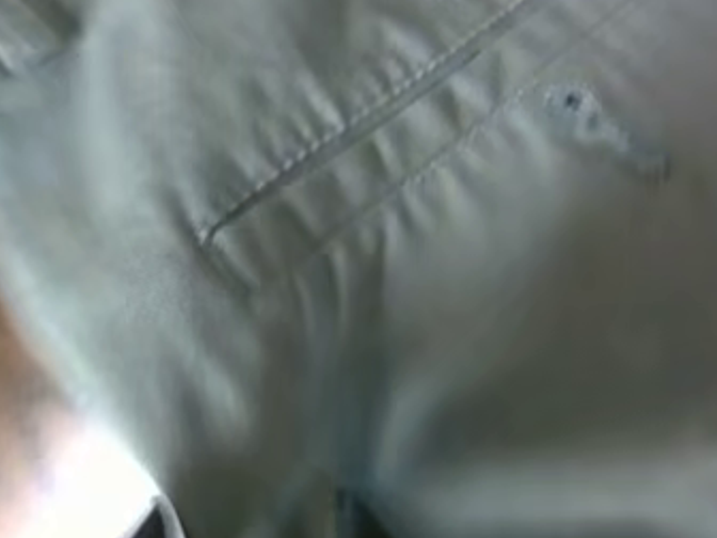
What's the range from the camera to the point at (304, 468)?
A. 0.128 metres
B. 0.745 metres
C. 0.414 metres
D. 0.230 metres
D. 0.230 metres
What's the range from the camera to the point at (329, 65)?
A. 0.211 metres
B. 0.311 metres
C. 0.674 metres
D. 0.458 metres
A. 0.211 metres
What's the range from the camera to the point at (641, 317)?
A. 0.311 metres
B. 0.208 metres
B. 0.208 metres
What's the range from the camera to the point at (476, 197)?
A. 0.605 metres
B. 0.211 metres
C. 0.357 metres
B. 0.211 metres
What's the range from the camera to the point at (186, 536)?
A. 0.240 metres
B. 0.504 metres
A. 0.240 metres
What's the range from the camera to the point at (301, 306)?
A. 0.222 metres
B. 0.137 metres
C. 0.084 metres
A. 0.222 metres
